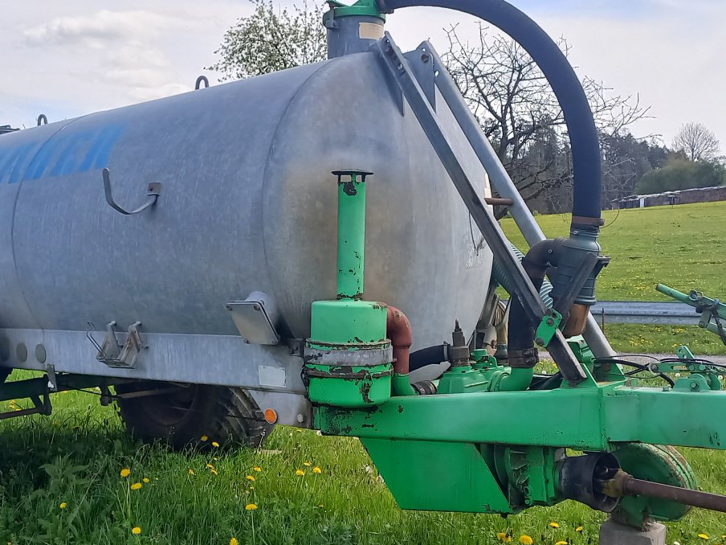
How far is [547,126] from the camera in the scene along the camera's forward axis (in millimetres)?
11342

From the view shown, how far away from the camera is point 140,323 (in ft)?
12.0

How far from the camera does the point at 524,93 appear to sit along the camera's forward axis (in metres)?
11.8

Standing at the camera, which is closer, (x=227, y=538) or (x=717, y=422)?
(x=717, y=422)

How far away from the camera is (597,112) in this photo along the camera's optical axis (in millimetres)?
12268

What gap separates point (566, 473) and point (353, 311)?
0.88 m

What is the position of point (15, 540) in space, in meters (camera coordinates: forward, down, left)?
(3.76, 1.16, 1.50)

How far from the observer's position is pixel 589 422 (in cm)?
269

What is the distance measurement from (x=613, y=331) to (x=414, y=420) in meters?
11.1

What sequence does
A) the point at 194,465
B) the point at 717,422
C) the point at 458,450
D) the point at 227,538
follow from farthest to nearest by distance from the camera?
the point at 194,465 → the point at 227,538 → the point at 458,450 → the point at 717,422

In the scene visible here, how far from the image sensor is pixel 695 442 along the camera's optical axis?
8.29ft

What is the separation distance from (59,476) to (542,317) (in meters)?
2.69

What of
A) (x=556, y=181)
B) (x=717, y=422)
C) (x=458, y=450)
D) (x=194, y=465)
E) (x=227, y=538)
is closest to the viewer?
(x=717, y=422)

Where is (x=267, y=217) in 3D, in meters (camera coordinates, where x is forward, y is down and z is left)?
(3.06, -0.19, 0.34)

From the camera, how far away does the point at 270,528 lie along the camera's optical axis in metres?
3.80

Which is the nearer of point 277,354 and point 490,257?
point 277,354

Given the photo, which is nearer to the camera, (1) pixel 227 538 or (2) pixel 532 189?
(1) pixel 227 538

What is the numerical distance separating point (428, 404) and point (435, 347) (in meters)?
0.48

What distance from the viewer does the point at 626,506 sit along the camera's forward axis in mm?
3086

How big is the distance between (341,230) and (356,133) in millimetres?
448

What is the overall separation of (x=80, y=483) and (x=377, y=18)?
2.60 metres

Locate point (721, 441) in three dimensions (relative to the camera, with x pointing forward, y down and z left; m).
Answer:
(2.49, 0.48, -1.02)

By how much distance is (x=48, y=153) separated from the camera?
13.8 feet
